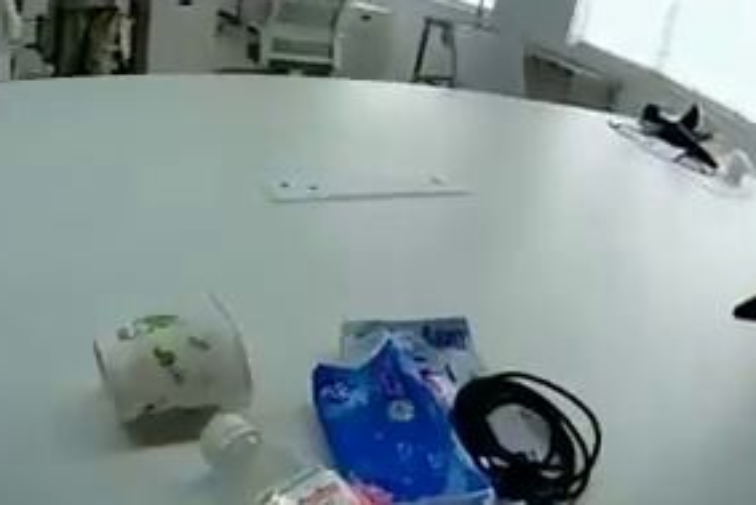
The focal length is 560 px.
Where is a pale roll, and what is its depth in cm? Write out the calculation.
Pixel: (174, 364)
Edges: (104, 388), (248, 347)
Size in pixels = √((248 - 104)² + (388 - 347)²) = 150 px
Actual size ≈ 8.8 cm
Distance from the camera = focal length × actual size / size in pixels = 560 × 8.8 / 150 = 32.9 cm
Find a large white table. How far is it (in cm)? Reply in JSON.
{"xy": [335, 228], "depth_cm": 59.7}
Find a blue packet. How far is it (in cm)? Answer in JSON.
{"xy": [394, 420], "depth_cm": 33.9}
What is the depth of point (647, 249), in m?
0.725
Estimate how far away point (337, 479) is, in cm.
25.8
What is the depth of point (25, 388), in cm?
33.4
